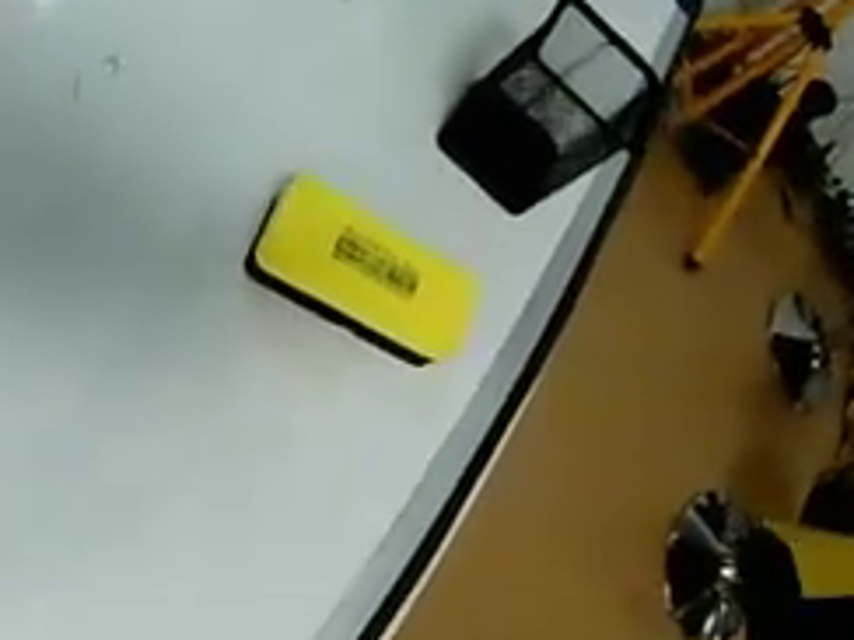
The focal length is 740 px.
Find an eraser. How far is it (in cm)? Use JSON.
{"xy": [365, 267], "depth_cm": 34.9}
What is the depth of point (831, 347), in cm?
194.0
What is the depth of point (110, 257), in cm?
32.3
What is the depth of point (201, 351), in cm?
32.5
